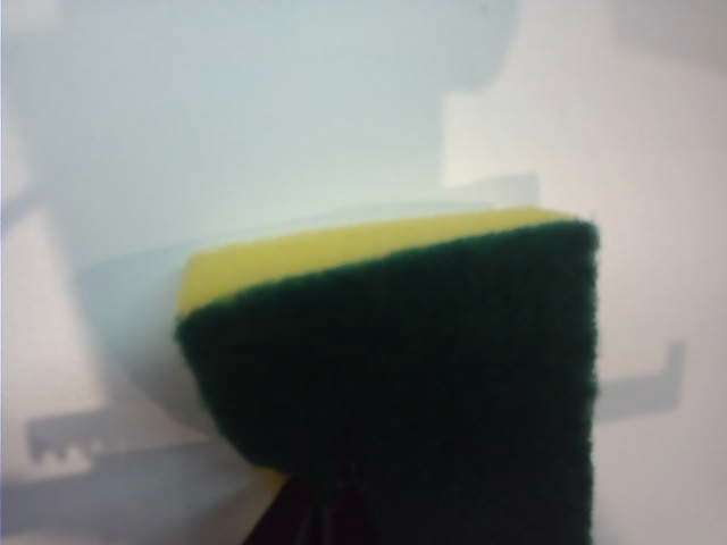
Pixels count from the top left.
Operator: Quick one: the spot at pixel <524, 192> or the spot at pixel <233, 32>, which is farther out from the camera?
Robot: The spot at pixel <524, 192>
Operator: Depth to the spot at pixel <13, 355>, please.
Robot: 9.7 centimeters
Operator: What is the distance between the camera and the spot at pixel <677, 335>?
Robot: 13.7 centimeters
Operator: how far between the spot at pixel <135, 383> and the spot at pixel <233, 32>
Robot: 7.1 centimeters
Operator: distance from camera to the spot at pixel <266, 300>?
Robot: 8.7 centimeters
